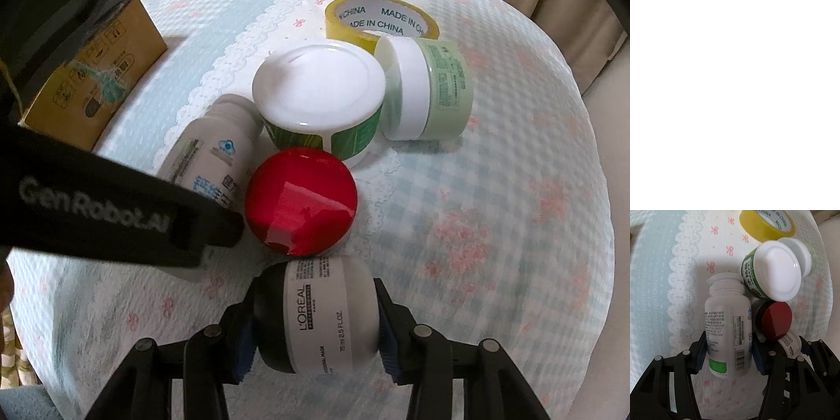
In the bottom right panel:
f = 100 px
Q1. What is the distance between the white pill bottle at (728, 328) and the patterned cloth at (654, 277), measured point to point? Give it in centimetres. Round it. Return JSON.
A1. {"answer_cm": 11}

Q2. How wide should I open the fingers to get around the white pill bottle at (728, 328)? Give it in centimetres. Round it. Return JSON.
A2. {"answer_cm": 5}

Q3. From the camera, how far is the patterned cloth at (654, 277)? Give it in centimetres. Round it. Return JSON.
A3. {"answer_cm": 9}

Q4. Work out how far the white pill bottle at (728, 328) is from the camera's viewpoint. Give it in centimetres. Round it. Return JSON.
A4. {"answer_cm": 9}

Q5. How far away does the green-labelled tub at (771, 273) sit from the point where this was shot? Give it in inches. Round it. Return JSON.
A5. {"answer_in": 3}

